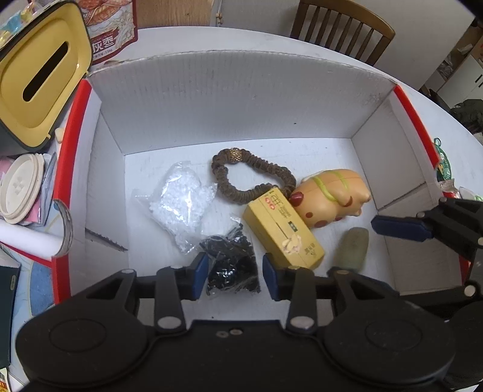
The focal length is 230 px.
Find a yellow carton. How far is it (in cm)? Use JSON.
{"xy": [274, 221], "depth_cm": 17.1}
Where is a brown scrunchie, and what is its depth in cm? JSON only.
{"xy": [234, 155], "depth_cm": 20.6}
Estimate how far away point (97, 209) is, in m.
0.13
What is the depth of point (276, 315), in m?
0.17
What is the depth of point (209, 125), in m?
0.20
